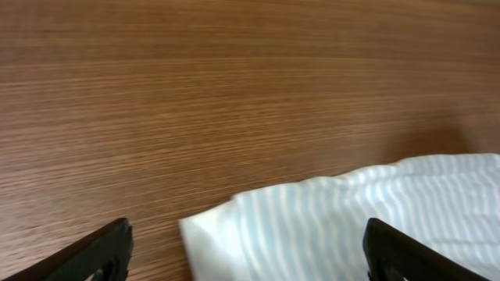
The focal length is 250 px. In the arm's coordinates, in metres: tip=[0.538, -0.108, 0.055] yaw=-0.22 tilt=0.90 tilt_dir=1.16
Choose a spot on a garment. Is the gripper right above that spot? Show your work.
Garment: pixel (282, 234)
Spot straight below the gripper: (223, 239)
Error right in the picture ≈ 0.038 m
Error up in the picture ≈ 0.004 m
Picture right, in the arm's axes = (cos(yaw), sin(yaw)) = (cos(-0.22), sin(-0.22)) = (0.976, -0.218)
Picture up, in the arm's axes = (-sin(yaw), cos(yaw)) = (0.218, 0.976)
Move = error right · picture right + error up · picture up = 0.038 · (0.976, -0.218) + 0.004 · (0.218, 0.976) = (0.038, -0.004) m
New position = tip + move = (0.538, -0.108) + (0.038, -0.004) = (0.576, -0.112) m
Length of the move = √(0.038² + (-0.004)²) = 0.038 m
Lined up (within 0.02 m)? 0.038 ≥ 0.02, so no
